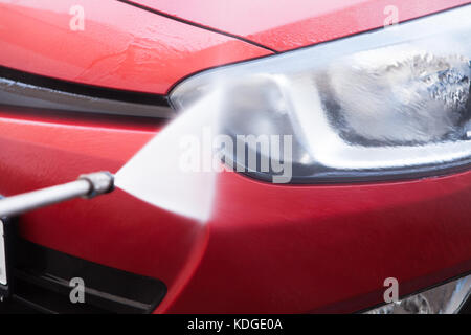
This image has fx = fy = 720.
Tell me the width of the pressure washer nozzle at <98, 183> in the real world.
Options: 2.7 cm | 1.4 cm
2.7 cm
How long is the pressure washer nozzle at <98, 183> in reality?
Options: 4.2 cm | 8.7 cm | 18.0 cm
4.2 cm
